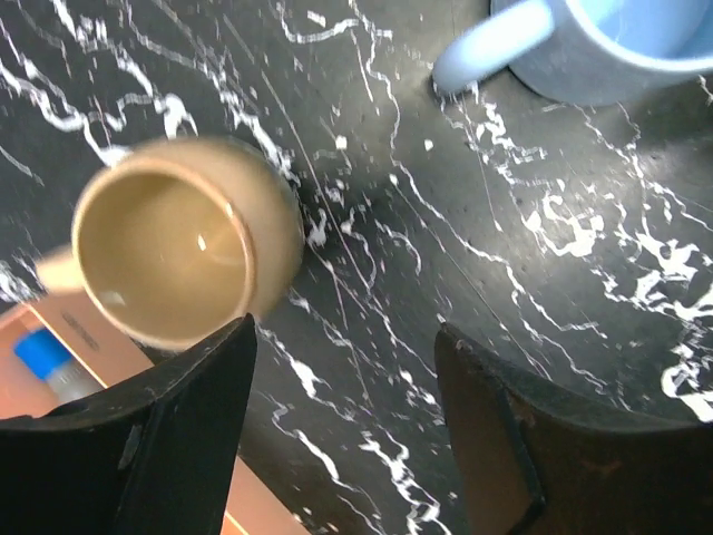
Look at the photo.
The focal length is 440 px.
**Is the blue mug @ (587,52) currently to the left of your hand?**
Nope.

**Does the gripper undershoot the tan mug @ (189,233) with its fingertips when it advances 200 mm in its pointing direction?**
Nope.

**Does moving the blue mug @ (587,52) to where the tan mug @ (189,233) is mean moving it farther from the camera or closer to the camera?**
Farther.

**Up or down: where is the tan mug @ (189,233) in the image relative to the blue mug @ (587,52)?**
Down.

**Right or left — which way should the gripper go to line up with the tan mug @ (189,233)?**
Left.

